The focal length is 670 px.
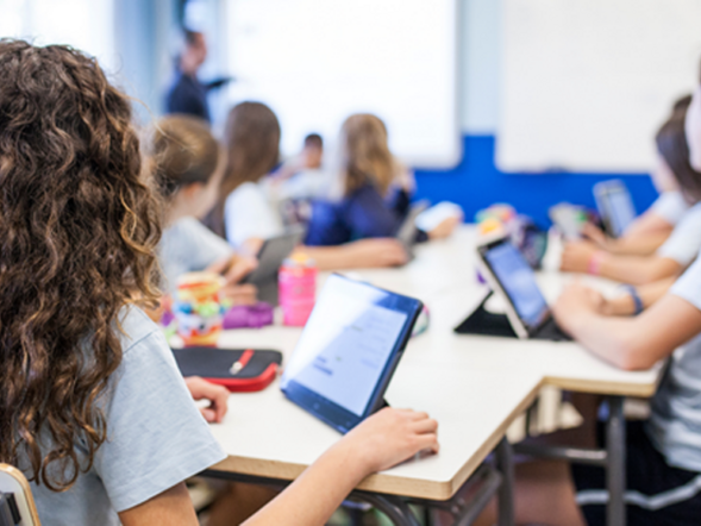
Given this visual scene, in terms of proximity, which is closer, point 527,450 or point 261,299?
point 527,450

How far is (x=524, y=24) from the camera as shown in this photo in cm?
426

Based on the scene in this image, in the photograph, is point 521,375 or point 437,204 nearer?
point 521,375

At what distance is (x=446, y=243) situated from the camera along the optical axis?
2.97 meters

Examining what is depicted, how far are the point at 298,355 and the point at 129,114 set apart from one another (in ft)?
1.72

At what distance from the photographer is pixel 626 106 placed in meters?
4.14

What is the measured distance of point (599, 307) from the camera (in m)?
1.58

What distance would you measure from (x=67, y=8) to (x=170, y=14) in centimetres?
86

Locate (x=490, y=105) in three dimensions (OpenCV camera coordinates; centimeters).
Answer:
(95, -106, 452)

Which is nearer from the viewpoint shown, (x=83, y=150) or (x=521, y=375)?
(x=83, y=150)

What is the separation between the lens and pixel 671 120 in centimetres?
209

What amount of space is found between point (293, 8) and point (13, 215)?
466 centimetres

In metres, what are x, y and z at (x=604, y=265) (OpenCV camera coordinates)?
(0.83, 0.01, 2.18)

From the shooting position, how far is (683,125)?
6.68 feet

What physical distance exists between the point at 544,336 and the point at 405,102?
11.5 feet

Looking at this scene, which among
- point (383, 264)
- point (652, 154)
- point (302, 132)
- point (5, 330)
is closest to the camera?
point (5, 330)

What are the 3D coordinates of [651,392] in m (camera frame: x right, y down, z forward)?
(0.55, 0.23, 1.21)

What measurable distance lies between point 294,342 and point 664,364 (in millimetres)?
787

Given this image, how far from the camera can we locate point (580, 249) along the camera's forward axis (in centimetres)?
223

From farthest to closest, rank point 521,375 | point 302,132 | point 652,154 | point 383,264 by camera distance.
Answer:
1. point 302,132
2. point 652,154
3. point 383,264
4. point 521,375

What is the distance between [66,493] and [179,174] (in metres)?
1.14

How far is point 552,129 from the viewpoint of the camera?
4315 mm

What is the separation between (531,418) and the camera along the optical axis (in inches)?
90.3
